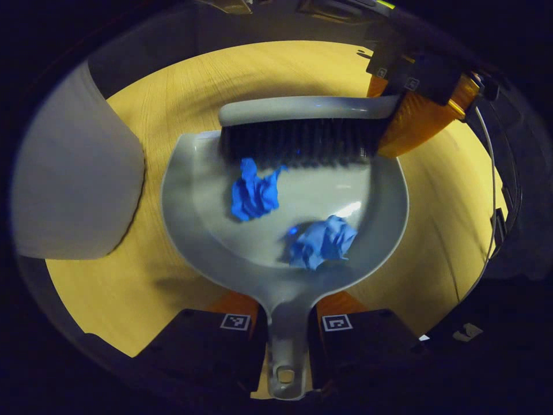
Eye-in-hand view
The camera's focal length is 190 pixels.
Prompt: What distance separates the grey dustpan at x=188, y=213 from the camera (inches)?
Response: 5.2 in

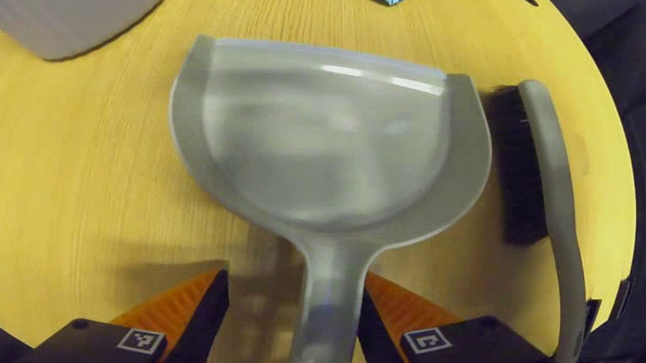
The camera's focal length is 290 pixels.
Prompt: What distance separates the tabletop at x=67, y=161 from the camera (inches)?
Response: 5.8 in

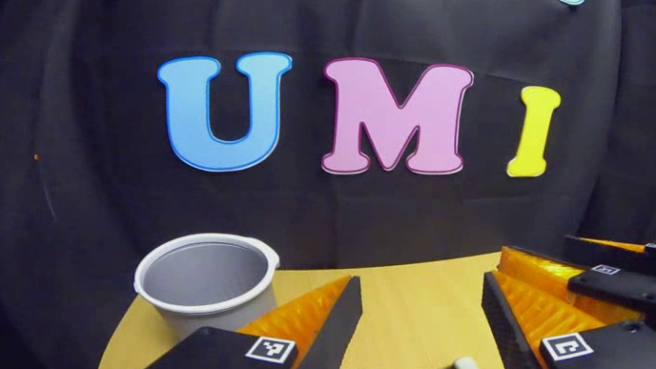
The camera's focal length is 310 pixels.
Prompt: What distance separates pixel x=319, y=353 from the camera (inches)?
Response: 3.7 in

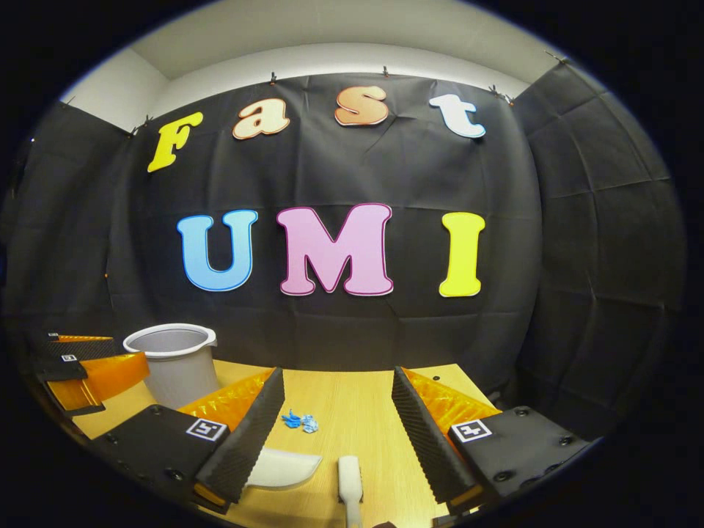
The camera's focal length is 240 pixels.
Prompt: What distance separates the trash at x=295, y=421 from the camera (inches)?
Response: 15.9 in

